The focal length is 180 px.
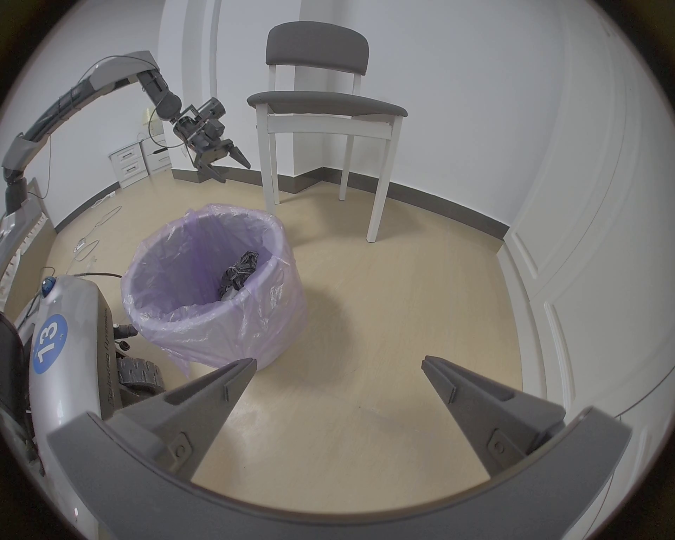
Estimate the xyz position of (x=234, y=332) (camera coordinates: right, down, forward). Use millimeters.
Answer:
(-90, 54, 142)

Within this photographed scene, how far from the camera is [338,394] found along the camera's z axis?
301 mm

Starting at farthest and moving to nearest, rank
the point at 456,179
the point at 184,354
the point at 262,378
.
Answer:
the point at 456,179 > the point at 262,378 > the point at 184,354

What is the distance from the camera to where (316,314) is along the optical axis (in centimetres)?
42.5

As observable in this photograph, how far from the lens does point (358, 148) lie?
2.934 feet

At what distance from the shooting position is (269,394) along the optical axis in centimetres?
28.8

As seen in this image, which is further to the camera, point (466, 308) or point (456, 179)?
point (456, 179)

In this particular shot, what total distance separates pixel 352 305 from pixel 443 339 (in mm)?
247

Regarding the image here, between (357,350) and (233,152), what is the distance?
0.55 metres

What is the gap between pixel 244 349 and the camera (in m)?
0.15

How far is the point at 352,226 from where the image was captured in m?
0.72

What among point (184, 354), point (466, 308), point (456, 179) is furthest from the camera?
point (456, 179)

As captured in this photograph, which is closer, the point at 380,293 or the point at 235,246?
the point at 235,246

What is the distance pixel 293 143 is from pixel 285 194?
26.8cm

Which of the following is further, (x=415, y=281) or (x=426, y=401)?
(x=415, y=281)

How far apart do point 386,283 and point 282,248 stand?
372 mm

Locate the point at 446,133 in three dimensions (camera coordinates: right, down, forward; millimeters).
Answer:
(517, -644, 649)

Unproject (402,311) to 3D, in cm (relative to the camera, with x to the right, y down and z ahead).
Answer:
(16.8, 10.6, 44.7)

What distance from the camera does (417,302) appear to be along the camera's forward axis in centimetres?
47.1

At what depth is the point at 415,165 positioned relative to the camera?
818mm

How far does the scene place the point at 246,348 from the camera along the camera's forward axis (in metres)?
0.15

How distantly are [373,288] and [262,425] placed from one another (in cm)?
40.8

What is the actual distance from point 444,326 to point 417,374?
157 millimetres
